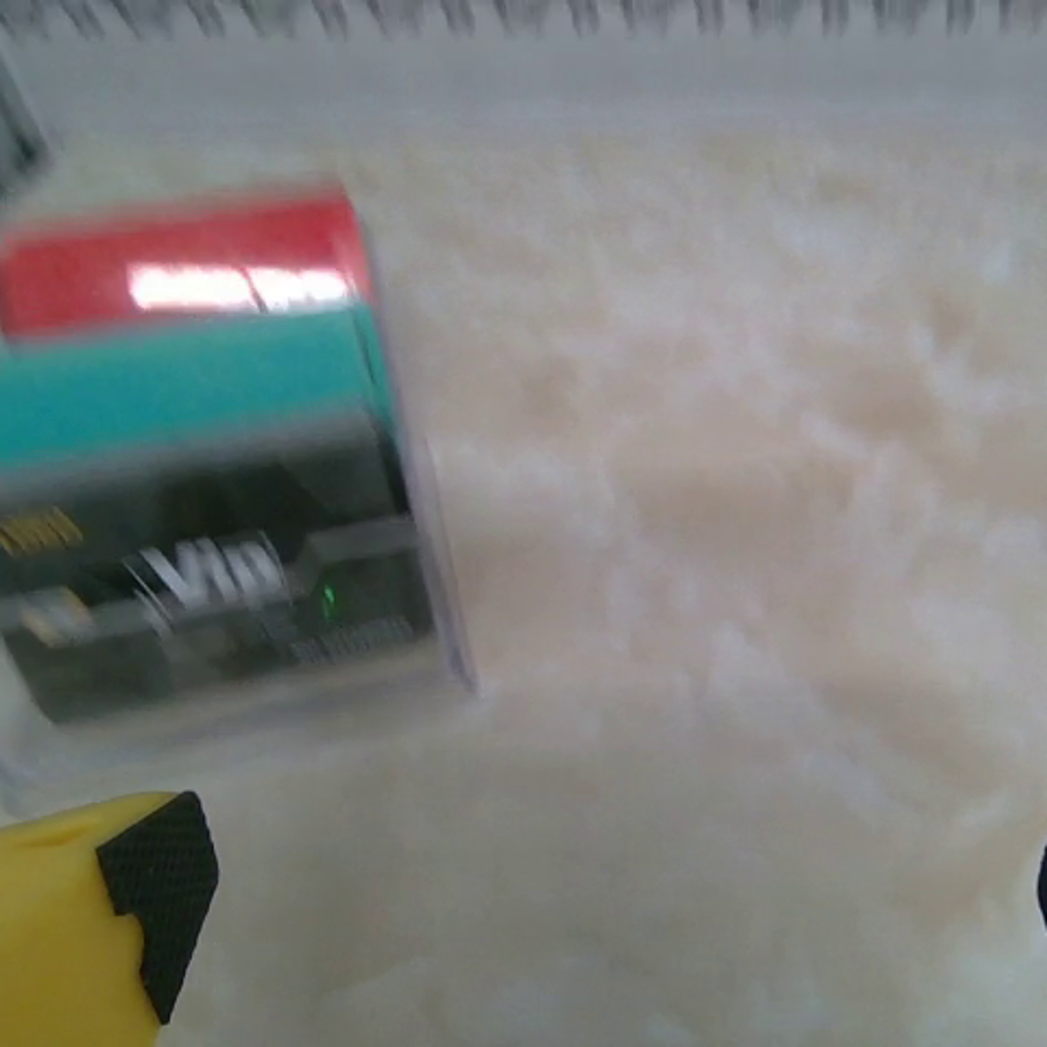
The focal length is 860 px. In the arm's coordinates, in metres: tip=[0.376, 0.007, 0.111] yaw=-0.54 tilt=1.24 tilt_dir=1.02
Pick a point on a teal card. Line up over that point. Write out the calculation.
Teal card: pixel (175, 382)
Spot straight below the gripper: below the picture
Gap right in the picture ~ -0.100 m
Gap up in the picture ~ 0.116 m
Picture right, in the arm's axes = (cos(yaw), sin(yaw)) = (cos(-0.54), sin(-0.54)) = (0.858, -0.514)
Picture up, in the arm's axes = (-sin(yaw), cos(yaw)) = (0.514, 0.858)
Move = gap right * picture right + gap up * picture up = -0.100 * (0.858, -0.514) + 0.116 * (0.514, 0.858) = (-0.026, 0.151) m
New position = tip + move = (0.376, 0.007) + (-0.026, 0.151) = (0.350, 0.158) m
Length of the move = sqrt((-0.026)**2 + 0.151**2) = 0.153 m
Lined up already (within 0.02 m)? 0.153 >= 0.02, so no
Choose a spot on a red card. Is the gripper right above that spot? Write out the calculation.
Red card: pixel (164, 262)
Spot straight below the gripper: below the picture
Gap right in the picture ~ -0.113 m
Gap up in the picture ~ 0.152 m
Picture right, in the arm's axes = (cos(yaw), sin(yaw)) = (cos(-0.54), sin(-0.54)) = (0.858, -0.514)
Picture up, in the arm's axes = (-sin(yaw), cos(yaw)) = (0.514, 0.858)
Move = gap right * picture right + gap up * picture up = -0.113 * (0.858, -0.514) + 0.152 * (0.514, 0.858) = (-0.019, 0.188) m
New position = tip + move = (0.376, 0.007) + (-0.019, 0.188) = (0.357, 0.195) m
Length of the move = sqrt((-0.019)**2 + 0.188**2) = 0.189 m
Lined up (within 0.02 m)? 0.189 >= 0.02, so no
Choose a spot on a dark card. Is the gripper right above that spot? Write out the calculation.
Dark card: pixel (197, 579)
Spot straight below the gripper: below the picture
Gap right in the picture ~ -0.092 m
Gap up in the picture ~ 0.082 m
Picture right, in the arm's axes = (cos(yaw), sin(yaw)) = (cos(-0.54), sin(-0.54)) = (0.858, -0.514)
Picture up, in the arm's axes = (-sin(yaw), cos(yaw)) = (0.514, 0.858)
Move = gap right * picture right + gap up * picture up = -0.092 * (0.858, -0.514) + 0.082 * (0.514, 0.858) = (-0.037, 0.118) m
New position = tip + move = (0.376, 0.007) + (-0.037, 0.118) = (0.339, 0.125) m
Length of the move = sqrt((-0.037)**2 + 0.118**2) = 0.124 m
Lined up (within 0.02 m)? 0.124 >= 0.02, so no
